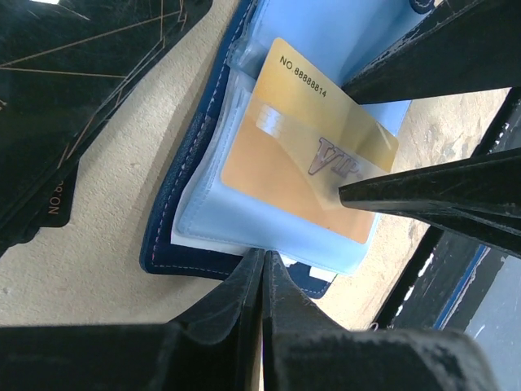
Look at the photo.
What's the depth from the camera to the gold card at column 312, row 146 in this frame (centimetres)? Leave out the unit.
13.8
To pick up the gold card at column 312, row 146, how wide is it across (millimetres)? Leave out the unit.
55
